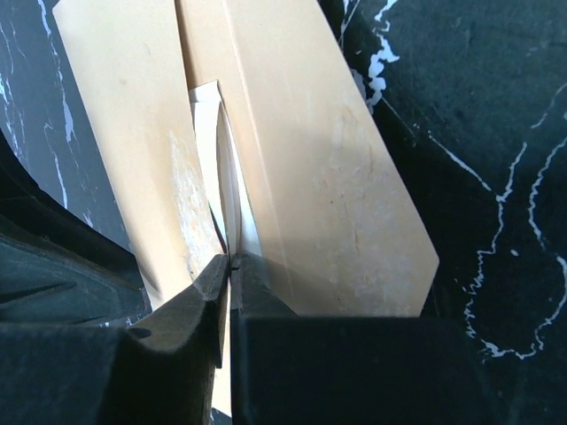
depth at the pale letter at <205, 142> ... 0.133 m
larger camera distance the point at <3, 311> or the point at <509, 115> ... the point at <3, 311>
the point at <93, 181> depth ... 0.226 m
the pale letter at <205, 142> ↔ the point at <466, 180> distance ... 0.083 m
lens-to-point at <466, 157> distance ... 0.087 m
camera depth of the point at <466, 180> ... 0.089 m
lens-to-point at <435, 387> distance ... 0.031 m
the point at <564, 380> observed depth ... 0.091 m
